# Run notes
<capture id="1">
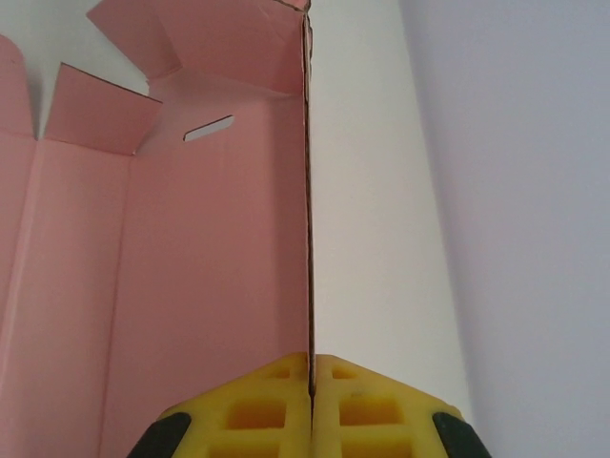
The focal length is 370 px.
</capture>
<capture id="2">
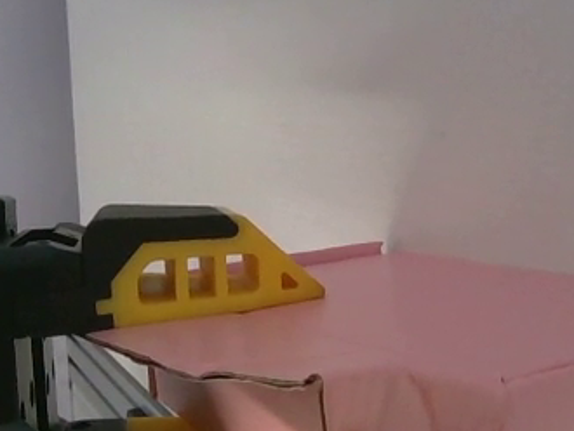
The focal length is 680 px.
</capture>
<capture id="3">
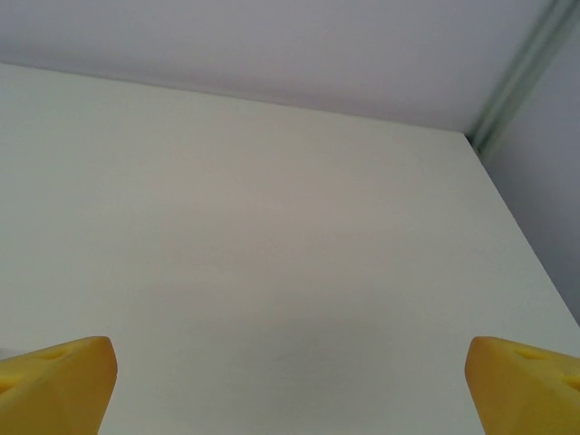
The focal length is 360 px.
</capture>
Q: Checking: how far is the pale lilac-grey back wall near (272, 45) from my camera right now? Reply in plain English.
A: Along the camera's viewing axis, the pale lilac-grey back wall near (272, 45) is 49.2 cm out.
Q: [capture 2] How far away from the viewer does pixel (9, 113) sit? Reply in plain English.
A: Pixel (9, 113) has a depth from the camera of 68.2 cm.
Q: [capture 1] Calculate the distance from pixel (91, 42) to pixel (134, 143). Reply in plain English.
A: Taking depth into account, pixel (91, 42) and pixel (134, 143) are 6.2 cm apart.
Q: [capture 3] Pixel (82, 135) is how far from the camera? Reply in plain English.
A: The range from the camera to pixel (82, 135) is 39.5 cm.
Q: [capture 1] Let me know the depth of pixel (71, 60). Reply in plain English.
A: The distance from the camera to pixel (71, 60) comes out to 17.7 cm.
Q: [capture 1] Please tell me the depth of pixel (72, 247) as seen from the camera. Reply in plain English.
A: Pixel (72, 247) appears at a camera distance of 15.5 cm.
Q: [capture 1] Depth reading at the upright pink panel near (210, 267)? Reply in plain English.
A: The distance between the lens and the upright pink panel near (210, 267) is 15.0 cm.
